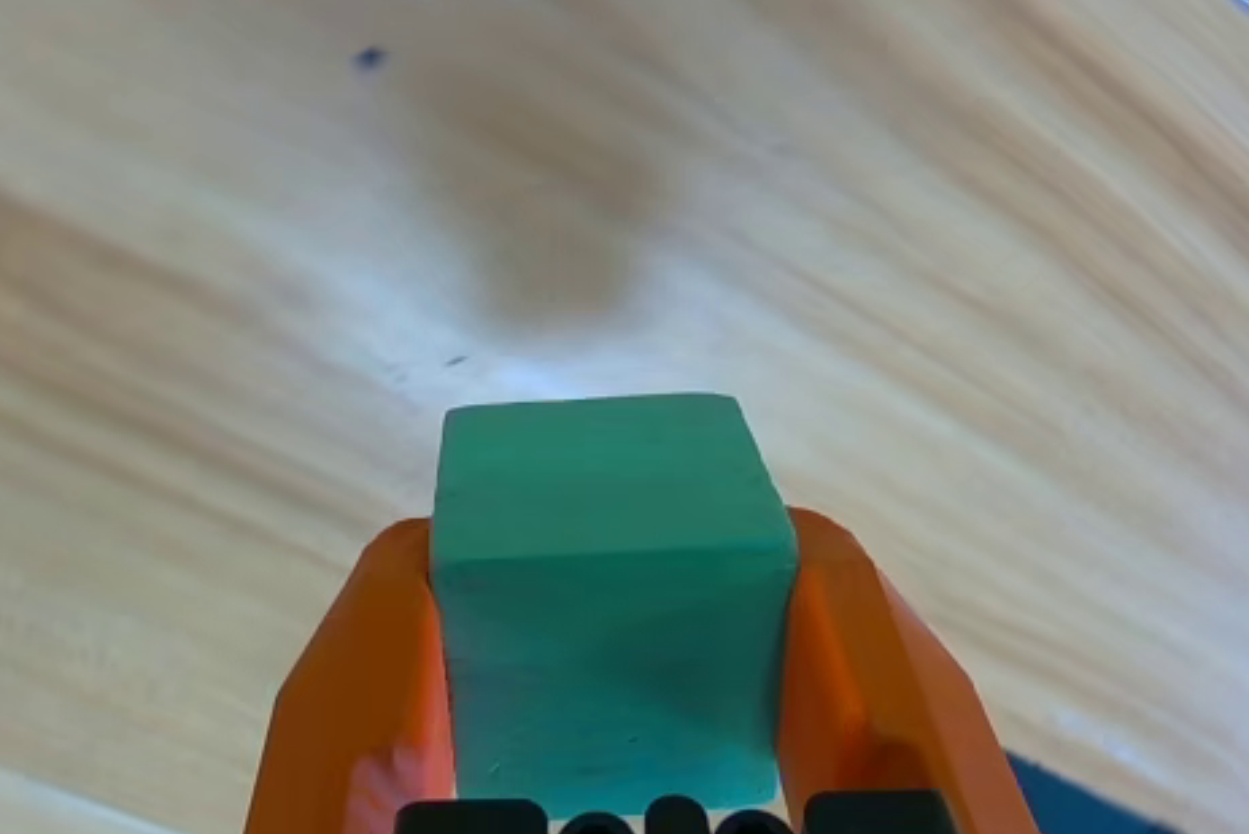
I'm about to grab the teal-green cube. How wide is it (cm)? Answer in a sentence.
Answer: From the image, the width of the teal-green cube is estimated at 4.0 cm.
